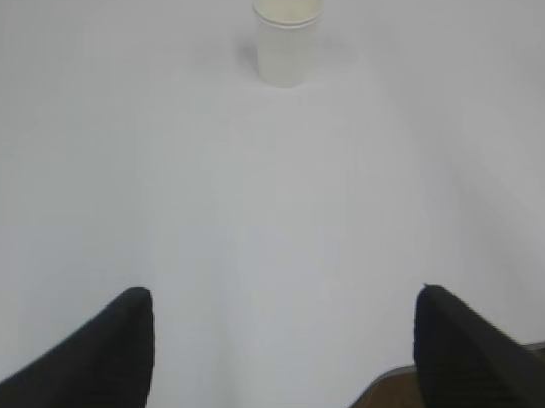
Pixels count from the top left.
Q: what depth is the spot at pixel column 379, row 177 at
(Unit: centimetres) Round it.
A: 47 cm
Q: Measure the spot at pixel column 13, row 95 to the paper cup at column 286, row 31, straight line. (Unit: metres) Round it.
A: 0.28 m
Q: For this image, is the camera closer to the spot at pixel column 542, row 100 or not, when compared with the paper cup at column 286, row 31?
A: No
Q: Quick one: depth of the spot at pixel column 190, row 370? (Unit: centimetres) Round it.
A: 35 cm
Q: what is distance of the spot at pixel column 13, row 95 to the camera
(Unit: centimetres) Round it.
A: 51 cm
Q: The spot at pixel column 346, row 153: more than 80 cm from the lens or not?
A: No
